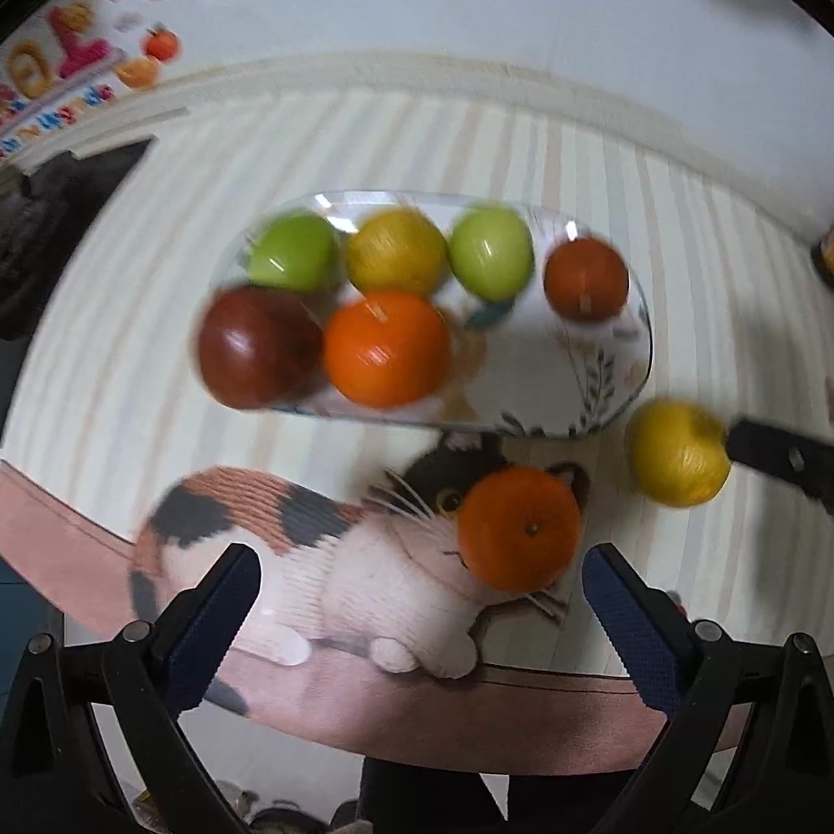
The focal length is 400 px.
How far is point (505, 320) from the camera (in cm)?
23.8
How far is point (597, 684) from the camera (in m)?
0.19
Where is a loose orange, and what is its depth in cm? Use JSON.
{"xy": [518, 529], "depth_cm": 17.0}
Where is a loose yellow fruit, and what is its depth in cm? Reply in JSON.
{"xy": [677, 454], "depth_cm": 17.7}
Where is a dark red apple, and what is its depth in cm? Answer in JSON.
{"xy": [254, 347], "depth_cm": 15.9}
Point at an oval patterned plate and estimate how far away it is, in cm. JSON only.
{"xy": [612, 379], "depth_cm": 21.8}
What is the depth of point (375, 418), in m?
0.21
